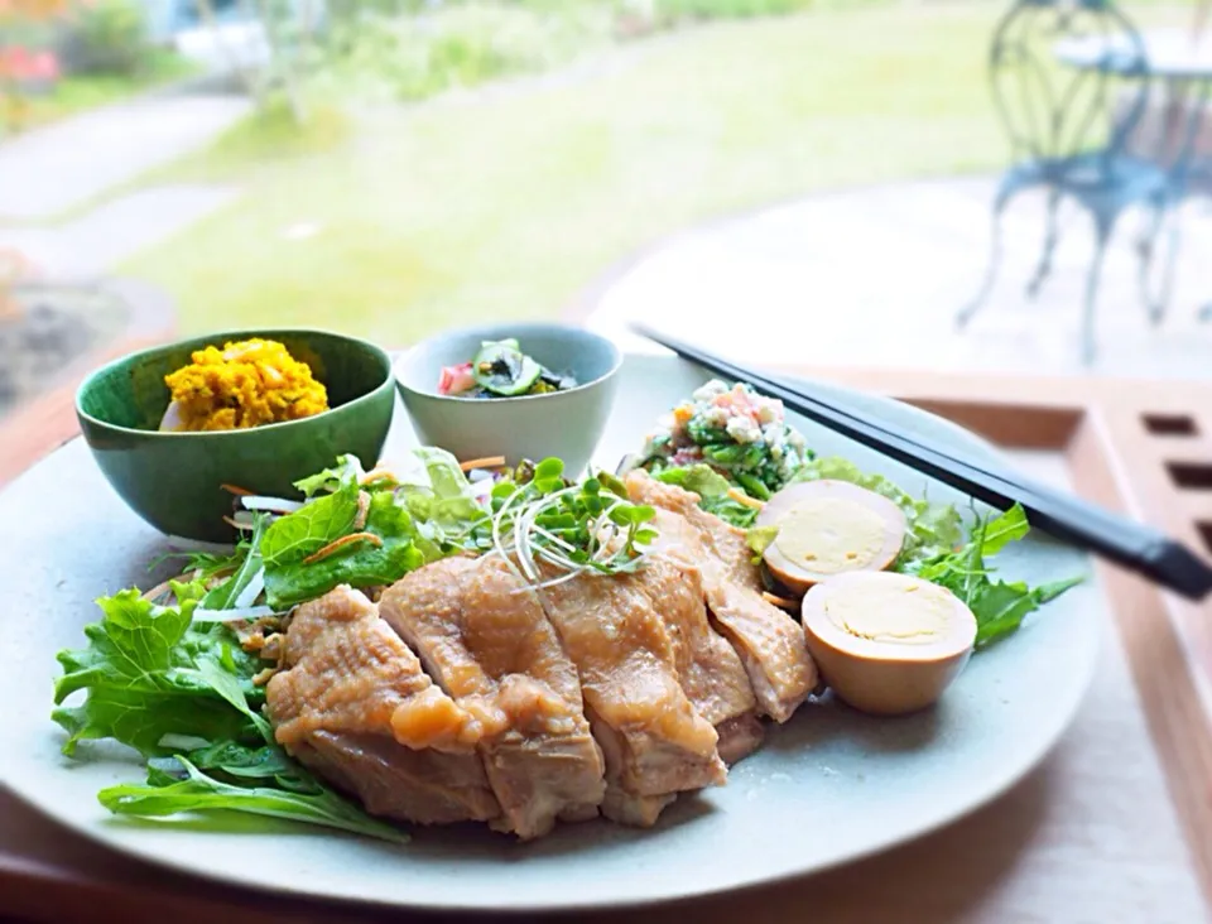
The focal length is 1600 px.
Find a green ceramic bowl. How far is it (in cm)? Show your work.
Location: (230, 456)
Endpoints: (94, 456), (394, 398)
Size in pixels = √((394 − 94)² + (456 − 398)²) = 306 px
Real size ≈ 10.0 cm
Depth = focal length × real size / size in pixels = 1600 × 10.0 / 306 = 52.3 cm
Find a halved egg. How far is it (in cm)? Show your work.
Location: (888, 639)
Endpoints: (803, 621), (968, 657)
Size in pixels = √((968 − 803)² + (657 − 621)²) = 169 px
Real size ≈ 4.7 cm
Depth = focal length × real size / size in pixels = 1600 × 4.7 / 169 = 44.5 cm
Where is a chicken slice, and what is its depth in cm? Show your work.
Location: (504, 687)
Endpoints: (436, 563), (577, 816)
Size in pixels = √((577 − 436)² + (816 − 563)²) = 290 px
Real size ≈ 7.5 cm
Depth = focal length × real size / size in pixels = 1600 × 7.5 / 290 = 41.4 cm
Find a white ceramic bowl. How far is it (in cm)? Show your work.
Location: (514, 415)
Endpoints: (400, 395), (612, 395)
Size in pixels = 612 − 400 = 212 px
Real size ≈ 7.4 cm
Depth = focal length × real size / size in pixels = 1600 × 7.4 / 212 = 55.8 cm
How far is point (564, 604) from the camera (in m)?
0.432
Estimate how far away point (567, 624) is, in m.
0.428
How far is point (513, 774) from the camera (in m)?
0.403
